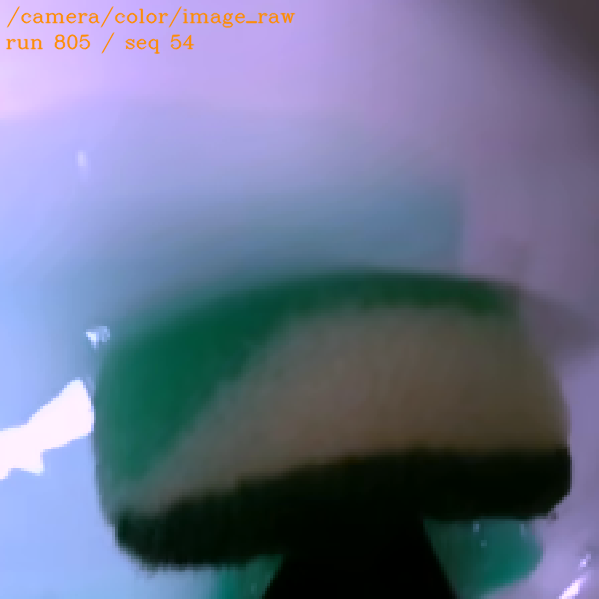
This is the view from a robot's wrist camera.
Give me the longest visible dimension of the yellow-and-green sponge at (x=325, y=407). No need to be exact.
I make the yellow-and-green sponge at (x=325, y=407) about 6 centimetres.
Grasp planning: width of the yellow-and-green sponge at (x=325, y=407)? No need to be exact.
roughly 3 centimetres
